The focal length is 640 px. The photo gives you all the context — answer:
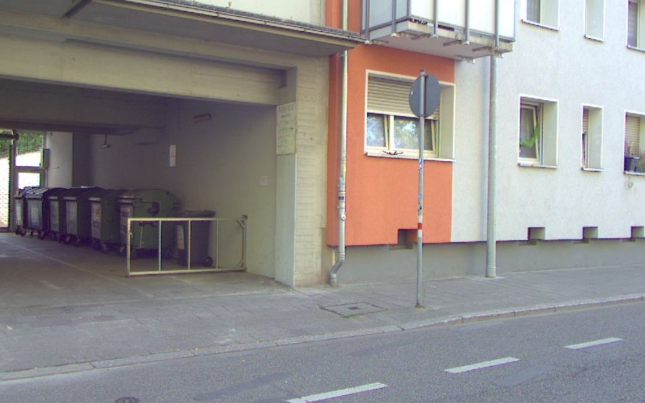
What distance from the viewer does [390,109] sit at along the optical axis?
11.6m

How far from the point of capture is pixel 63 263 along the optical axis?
11069 millimetres

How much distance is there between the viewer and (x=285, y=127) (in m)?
10.2

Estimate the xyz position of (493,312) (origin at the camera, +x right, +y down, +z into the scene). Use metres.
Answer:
(2.29, 1.46, 9.24)

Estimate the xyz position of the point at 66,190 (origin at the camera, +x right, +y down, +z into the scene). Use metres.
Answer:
(-6.79, -0.28, 16.14)

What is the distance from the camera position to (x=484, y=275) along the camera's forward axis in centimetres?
1200

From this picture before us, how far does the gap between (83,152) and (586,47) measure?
13435 millimetres

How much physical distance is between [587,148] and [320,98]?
7613 mm

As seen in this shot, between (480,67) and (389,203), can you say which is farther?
(480,67)

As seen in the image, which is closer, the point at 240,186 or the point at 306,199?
the point at 306,199

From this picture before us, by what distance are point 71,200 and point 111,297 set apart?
803 cm

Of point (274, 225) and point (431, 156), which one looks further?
point (431, 156)

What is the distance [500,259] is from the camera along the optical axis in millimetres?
13386

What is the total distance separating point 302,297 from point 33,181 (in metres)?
15.7

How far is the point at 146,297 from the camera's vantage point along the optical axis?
8406 mm

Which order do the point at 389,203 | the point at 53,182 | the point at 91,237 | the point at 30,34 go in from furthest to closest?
the point at 53,182
the point at 91,237
the point at 389,203
the point at 30,34

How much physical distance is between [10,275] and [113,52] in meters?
3.61

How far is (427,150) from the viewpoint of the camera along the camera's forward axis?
1224cm

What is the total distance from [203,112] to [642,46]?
10.6 meters

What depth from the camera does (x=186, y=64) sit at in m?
9.48

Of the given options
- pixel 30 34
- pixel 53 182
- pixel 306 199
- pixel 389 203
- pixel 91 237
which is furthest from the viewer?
pixel 53 182

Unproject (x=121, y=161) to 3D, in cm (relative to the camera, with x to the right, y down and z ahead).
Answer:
(-526, -102, 1612)

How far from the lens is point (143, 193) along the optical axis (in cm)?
1279
